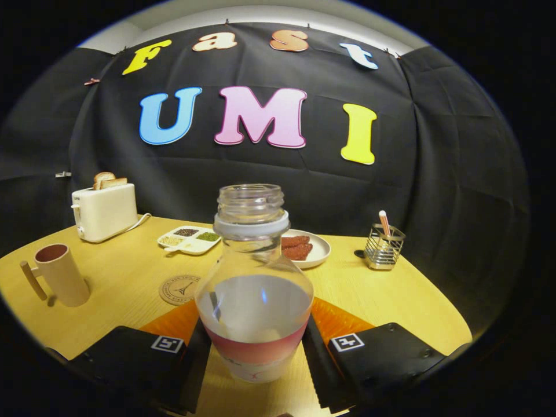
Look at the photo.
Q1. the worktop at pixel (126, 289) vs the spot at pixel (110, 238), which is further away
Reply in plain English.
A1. From the camera's viewpoint, the farther of the worktop at pixel (126, 289) and the spot at pixel (110, 238) is the spot at pixel (110, 238).

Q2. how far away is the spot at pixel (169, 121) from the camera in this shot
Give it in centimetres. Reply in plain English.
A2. From where the picture was taken, the spot at pixel (169, 121) is about 63.4 centimetres away.

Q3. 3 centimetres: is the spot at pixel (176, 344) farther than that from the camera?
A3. Yes.

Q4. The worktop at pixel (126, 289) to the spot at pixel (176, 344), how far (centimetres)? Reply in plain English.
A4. The distance separating the worktop at pixel (126, 289) and the spot at pixel (176, 344) is roughly 27.9 centimetres.

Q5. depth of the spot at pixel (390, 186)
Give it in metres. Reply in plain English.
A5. From the lens, the spot at pixel (390, 186) is about 0.730 metres away.

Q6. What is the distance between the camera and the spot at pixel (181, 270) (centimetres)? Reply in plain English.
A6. The distance from the camera to the spot at pixel (181, 270) is 31.4 centimetres.

